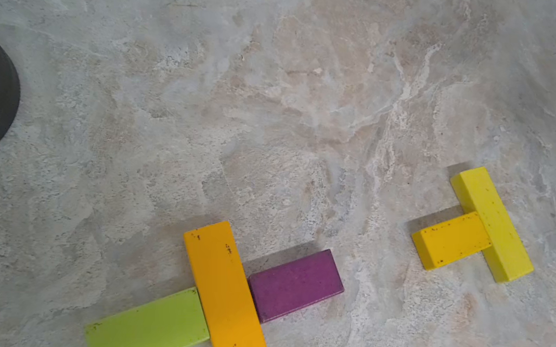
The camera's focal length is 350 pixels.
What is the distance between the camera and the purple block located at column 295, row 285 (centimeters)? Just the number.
21.5

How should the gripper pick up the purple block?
Grip it gently across its narrow sides.

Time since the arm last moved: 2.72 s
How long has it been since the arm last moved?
2.72 s

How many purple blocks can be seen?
There is one purple block.

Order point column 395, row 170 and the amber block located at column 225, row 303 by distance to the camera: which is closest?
amber block located at column 225, row 303

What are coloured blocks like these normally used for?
They are normally used for stacking and building things in play.

